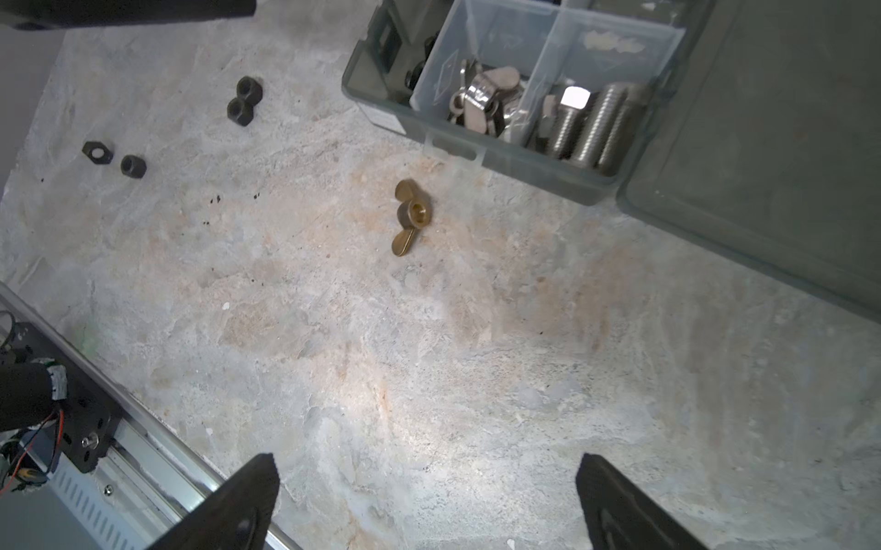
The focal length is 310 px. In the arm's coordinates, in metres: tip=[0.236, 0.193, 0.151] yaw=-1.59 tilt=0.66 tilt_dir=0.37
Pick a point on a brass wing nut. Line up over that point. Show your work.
Brass wing nut: pixel (414, 211)
Spot straight below the gripper: (477, 391)
Offset right in the image ≈ -0.045 m
Offset up in the image ≈ 0.130 m
Image right, in the arm's axes = (cos(yaw), sin(yaw)) = (cos(-1.59), sin(-1.59)) = (-0.019, -1.000)
Image up, in the arm's axes = (-sin(yaw), cos(yaw)) = (1.000, -0.019)
Move = offset right · image right + offset up · image up = -0.045 · (-0.019, -1.000) + 0.130 · (1.000, -0.019) = (0.131, 0.043) m
Goal = tip + move = (0.236, 0.193) + (0.131, 0.043) = (0.367, 0.236) m
Distance to move = √(0.131² + 0.043²) = 0.138 m
Lined up to begin with (within 0.02 m)? 0.138 ≥ 0.02, so no
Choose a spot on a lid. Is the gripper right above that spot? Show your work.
Lid: pixel (757, 176)
Spot straight below the gripper: (477, 391)
Offset right in the image ≈ 0.178 m
Offset up in the image ≈ 0.131 m
Image right, in the arm's axes = (cos(yaw), sin(yaw)) = (cos(-1.59), sin(-1.59)) = (-0.019, -1.000)
Image up, in the arm's axes = (-sin(yaw), cos(yaw)) = (1.000, -0.019)
Move = offset right · image right + offset up · image up = 0.178 · (-0.019, -1.000) + 0.131 · (1.000, -0.019) = (0.128, -0.180) m
Goal = tip + move = (0.236, 0.193) + (0.128, -0.180) = (0.364, 0.013) m
Distance to move = √(0.128² + (-0.180)²) = 0.221 m
Lined up (within 0.02 m)? 0.221 ≥ 0.02, so no
